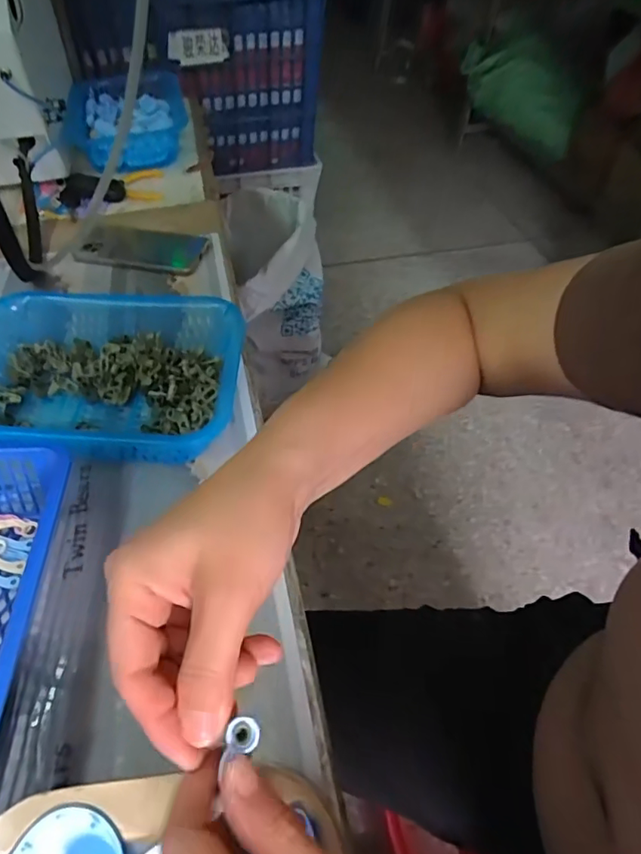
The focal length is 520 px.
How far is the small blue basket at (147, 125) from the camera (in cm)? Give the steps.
Endpoints: (63, 121), (188, 121)
True size ≈ 20.8 cm
Size in pixels = 188 − 63 = 125 px
Depth = focal length × true size / size in pixels = 520 × 20.8 / 125 = 86.5 cm
